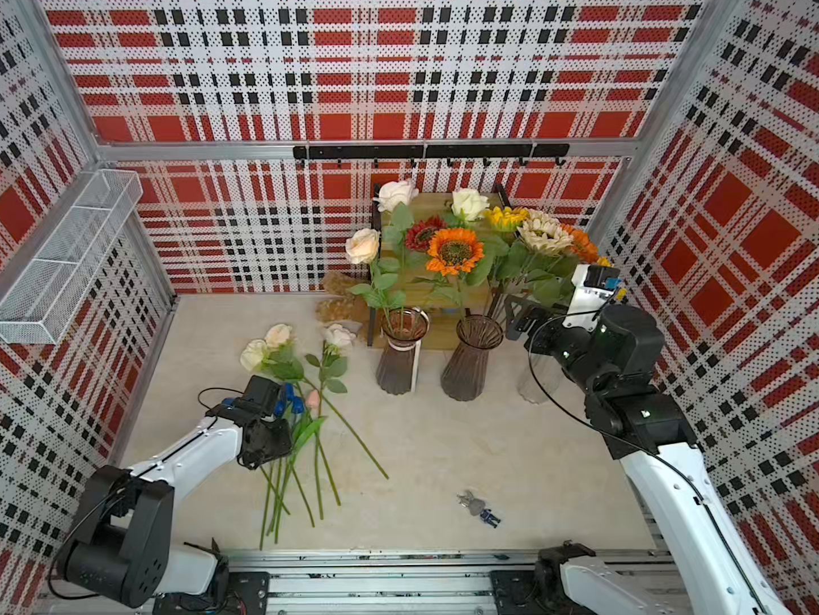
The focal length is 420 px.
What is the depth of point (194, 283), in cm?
126.7
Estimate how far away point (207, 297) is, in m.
1.282
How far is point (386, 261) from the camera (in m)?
0.868
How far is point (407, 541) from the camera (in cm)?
82.1
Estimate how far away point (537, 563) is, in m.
0.683
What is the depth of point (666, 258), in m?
0.879
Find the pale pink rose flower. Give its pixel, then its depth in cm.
(397, 196), 79.6 cm
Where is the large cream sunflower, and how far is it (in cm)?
(541, 230), 75.4 cm
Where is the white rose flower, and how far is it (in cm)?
(469, 204), 80.1 cm
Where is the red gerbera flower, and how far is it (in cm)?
(418, 234), 79.2 cm
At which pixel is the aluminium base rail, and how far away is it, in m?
(491, 584), 0.759 m
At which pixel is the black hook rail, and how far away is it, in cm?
(330, 152), 90.2 cm
